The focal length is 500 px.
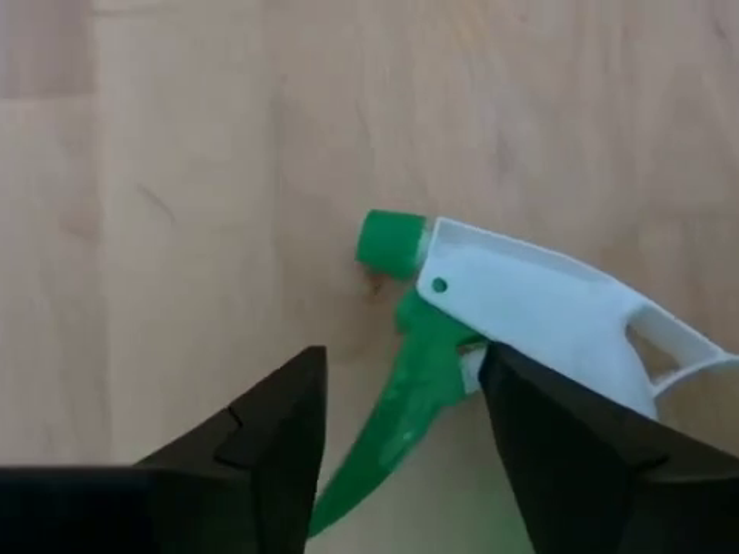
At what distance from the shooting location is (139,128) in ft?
0.412

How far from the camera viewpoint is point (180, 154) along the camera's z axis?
0.126 m

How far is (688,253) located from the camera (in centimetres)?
12.6

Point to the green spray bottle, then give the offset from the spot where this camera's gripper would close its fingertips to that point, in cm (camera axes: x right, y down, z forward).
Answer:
[525,333], offset (2.5, -0.8, -0.6)

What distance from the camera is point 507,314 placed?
0.104 metres

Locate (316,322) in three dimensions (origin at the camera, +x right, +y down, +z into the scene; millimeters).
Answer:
(-14, 12, 127)

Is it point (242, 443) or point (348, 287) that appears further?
point (348, 287)

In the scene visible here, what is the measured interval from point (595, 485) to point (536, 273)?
0.051 m

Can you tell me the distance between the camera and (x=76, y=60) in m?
0.126

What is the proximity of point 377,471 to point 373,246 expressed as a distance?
50 mm

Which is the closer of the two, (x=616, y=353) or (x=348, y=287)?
(x=616, y=353)

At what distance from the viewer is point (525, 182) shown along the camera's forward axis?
0.125 m

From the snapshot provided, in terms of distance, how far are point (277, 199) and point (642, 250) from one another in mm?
93

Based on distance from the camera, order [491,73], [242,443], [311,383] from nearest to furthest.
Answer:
[242,443] < [311,383] < [491,73]

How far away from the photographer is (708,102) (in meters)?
0.124

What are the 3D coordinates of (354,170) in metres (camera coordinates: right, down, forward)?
(-0.004, -0.027, 0.125)

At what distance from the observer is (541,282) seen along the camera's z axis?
107 millimetres

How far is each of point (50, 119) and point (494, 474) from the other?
0.148m
